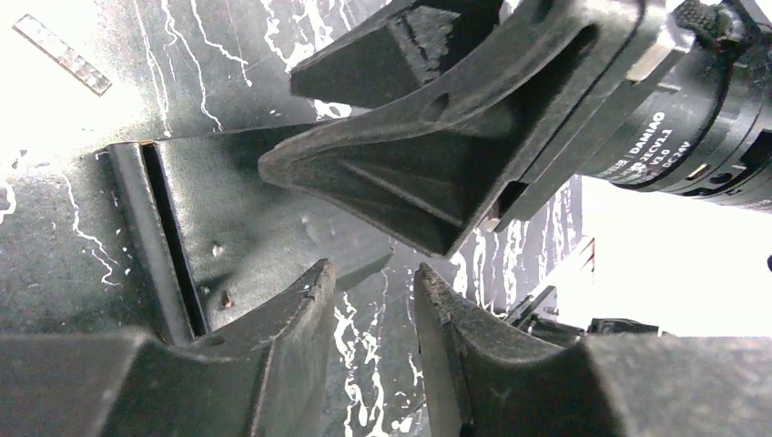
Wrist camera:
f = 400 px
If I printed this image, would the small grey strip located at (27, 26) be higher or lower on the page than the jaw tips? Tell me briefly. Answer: The small grey strip located at (27, 26) is higher in the image.
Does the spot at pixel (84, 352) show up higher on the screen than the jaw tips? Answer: No.
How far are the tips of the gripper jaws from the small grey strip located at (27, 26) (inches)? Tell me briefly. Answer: The small grey strip located at (27, 26) is located 5.6 in from the end effector's fingertips.
